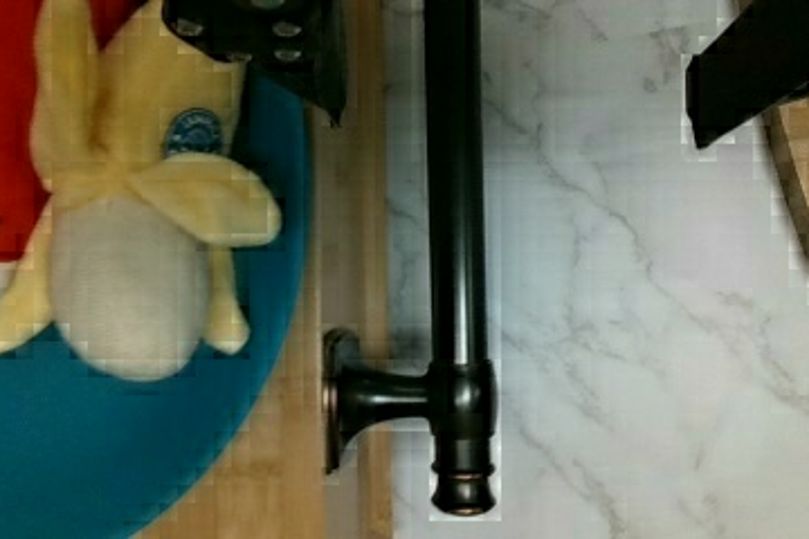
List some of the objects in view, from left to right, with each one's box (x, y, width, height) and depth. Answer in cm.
1. wooden cutting board: [139, 0, 252, 539], 22.9 cm
2. black metal handle: [324, 328, 173, 189], 25.6 cm
3. black metal handle: [425, 0, 72, 514], 25.6 cm

